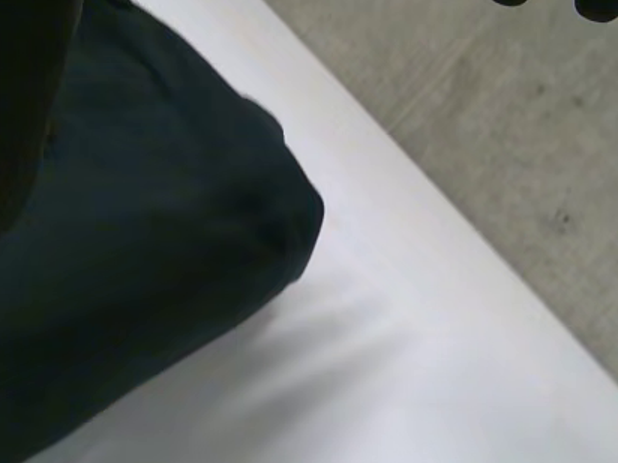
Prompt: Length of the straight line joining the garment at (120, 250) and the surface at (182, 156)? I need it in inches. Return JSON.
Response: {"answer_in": 2.3}

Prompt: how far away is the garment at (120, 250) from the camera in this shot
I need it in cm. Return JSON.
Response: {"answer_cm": 21.6}

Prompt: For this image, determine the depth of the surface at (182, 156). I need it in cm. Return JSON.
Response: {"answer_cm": 25.8}

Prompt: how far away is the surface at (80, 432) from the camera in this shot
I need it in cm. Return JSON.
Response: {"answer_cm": 21.3}

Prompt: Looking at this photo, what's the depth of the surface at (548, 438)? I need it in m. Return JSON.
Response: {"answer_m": 0.409}

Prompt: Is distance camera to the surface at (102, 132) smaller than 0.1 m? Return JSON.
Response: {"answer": false}

